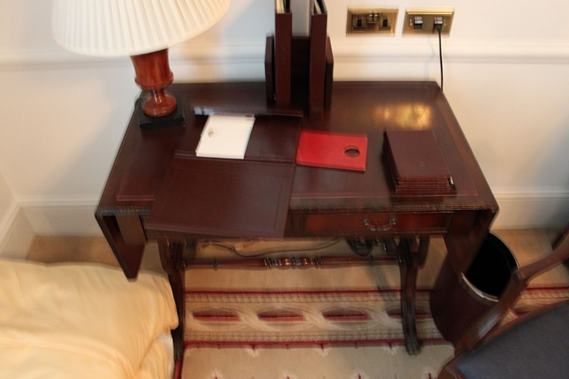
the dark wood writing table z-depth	140 centimetres
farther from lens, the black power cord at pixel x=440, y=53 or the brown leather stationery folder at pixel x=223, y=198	the black power cord
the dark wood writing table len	90 centimetres
